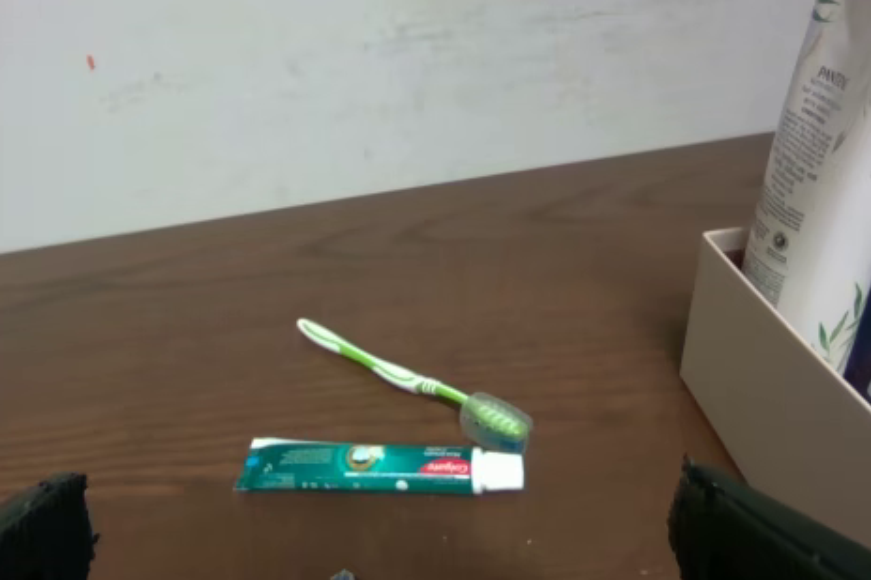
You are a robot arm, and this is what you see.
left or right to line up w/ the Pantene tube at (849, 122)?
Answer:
Right.
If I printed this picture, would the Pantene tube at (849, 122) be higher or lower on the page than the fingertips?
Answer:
Higher.
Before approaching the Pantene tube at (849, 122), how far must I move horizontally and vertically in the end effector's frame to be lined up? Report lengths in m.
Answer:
0.168 meters right, 0.030 meters up.
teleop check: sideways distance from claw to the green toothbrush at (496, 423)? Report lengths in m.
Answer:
0.064 meters right.
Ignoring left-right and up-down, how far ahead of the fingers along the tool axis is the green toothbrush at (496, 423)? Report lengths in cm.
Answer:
Around 17.4 centimeters.
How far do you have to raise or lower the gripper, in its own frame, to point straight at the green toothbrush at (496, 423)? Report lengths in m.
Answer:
0.125 meters down.
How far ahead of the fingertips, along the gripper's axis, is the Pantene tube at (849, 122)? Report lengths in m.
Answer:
Around 0.143 meters.
